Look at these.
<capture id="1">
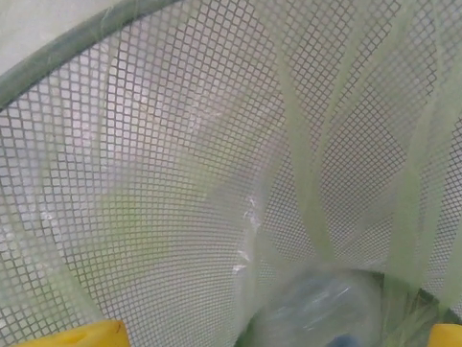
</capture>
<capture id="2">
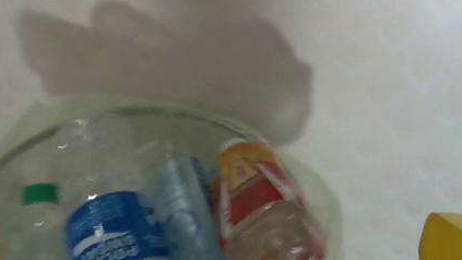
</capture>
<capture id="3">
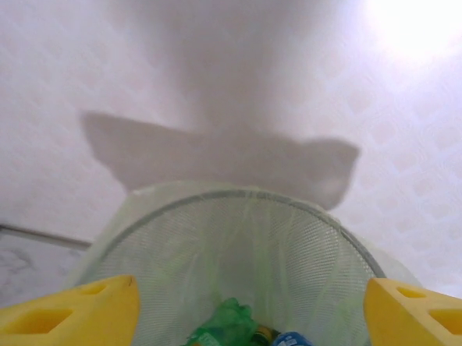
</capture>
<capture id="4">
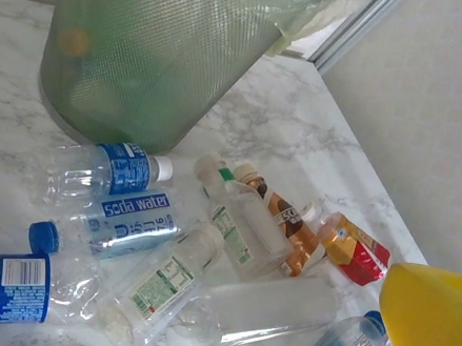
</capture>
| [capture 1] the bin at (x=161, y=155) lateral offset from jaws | 53 mm left |
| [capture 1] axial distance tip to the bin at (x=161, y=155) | 92 mm |
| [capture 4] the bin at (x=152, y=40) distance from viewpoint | 363 mm |
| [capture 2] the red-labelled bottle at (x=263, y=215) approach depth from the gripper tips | 119 mm |
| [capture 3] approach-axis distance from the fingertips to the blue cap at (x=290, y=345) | 186 mm |
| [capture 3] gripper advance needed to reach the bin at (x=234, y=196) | 229 mm |
